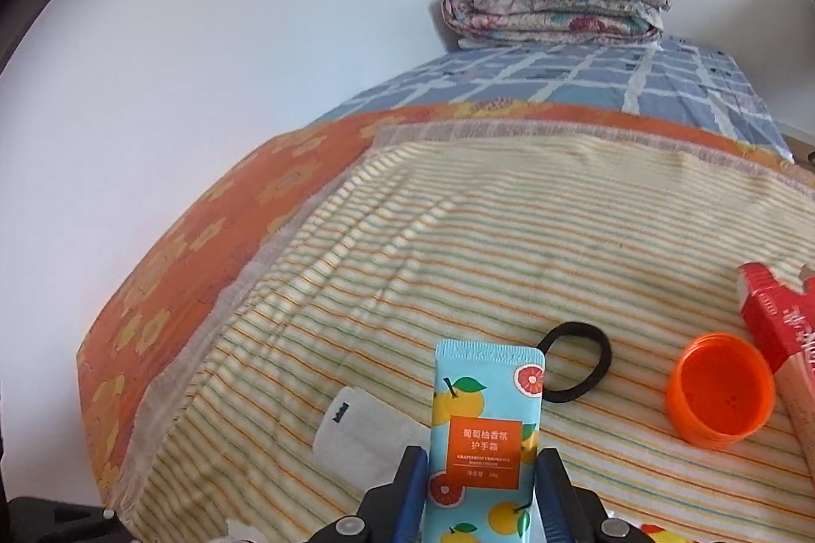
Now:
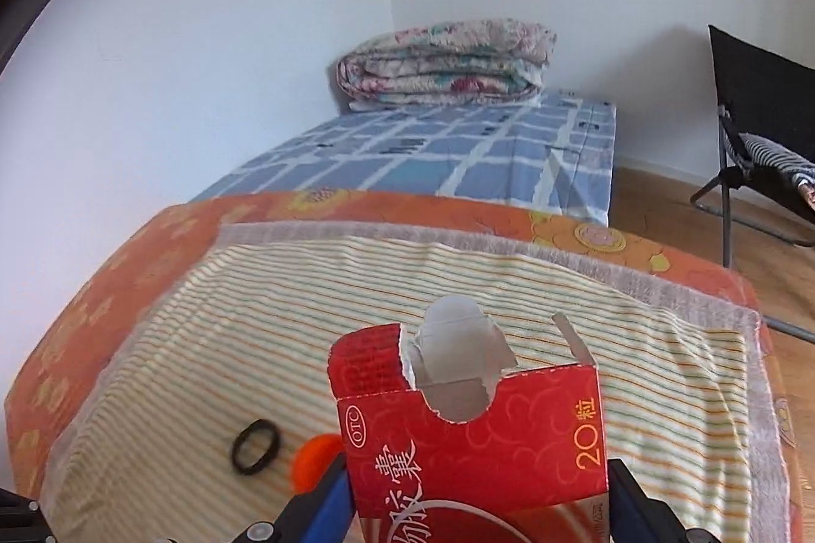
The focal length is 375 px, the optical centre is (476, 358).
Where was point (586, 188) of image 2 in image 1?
[760, 128]
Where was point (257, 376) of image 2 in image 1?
[527, 270]
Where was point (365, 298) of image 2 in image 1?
[636, 194]
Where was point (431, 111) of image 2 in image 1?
[553, 48]
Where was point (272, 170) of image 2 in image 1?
[399, 94]
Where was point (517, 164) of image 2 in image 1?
[684, 98]
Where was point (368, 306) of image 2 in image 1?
[647, 203]
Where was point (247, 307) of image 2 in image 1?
[469, 195]
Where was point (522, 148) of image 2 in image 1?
[679, 85]
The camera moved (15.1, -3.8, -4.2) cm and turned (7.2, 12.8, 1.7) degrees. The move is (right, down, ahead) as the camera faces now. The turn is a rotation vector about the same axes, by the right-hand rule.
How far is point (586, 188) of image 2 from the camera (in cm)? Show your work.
Same point in image 1: (760, 128)
Lens distortion: too large to triangulate
Depth ≈ 52.0 cm
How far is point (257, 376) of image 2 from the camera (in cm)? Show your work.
Same point in image 1: (527, 270)
Lens distortion: too large to triangulate
Depth ≈ 25.5 cm
